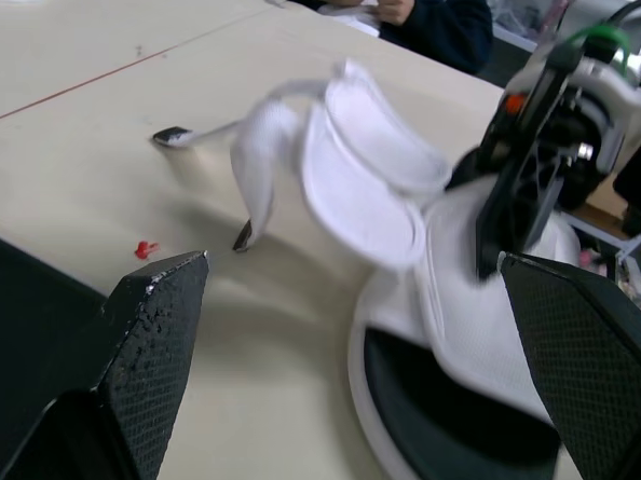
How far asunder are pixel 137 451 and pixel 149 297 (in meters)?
0.023

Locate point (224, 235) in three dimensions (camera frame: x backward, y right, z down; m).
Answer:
(-0.242, -0.054, -0.003)

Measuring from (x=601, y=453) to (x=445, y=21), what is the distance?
104.1cm

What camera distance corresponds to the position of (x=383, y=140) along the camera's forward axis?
7.88 inches

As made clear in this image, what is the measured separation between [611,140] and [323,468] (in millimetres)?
192

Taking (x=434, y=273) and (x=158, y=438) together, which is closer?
(x=158, y=438)

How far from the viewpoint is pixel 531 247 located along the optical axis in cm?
17.3

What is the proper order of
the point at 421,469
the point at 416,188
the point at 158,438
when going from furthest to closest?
1. the point at 416,188
2. the point at 421,469
3. the point at 158,438

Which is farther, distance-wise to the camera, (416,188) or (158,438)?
(416,188)

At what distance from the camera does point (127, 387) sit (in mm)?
61

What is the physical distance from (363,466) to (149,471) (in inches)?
4.93

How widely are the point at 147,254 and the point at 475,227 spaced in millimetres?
157

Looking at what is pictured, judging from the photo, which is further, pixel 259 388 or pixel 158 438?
pixel 259 388

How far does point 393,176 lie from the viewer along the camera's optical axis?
0.627 feet

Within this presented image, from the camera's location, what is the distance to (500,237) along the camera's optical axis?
173 mm

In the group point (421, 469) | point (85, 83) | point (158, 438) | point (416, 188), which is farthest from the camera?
point (85, 83)

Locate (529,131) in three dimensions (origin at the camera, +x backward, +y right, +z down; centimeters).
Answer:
(-19.1, 9.5, -4.9)

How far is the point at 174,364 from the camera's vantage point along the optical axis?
3.05 inches

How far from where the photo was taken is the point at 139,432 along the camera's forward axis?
2.52 inches

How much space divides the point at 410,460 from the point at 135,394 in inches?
4.89

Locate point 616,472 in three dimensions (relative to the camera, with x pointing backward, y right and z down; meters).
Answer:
(-0.064, 0.045, 0.035)

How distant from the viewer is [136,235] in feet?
0.728

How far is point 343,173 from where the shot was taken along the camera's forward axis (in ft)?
0.556
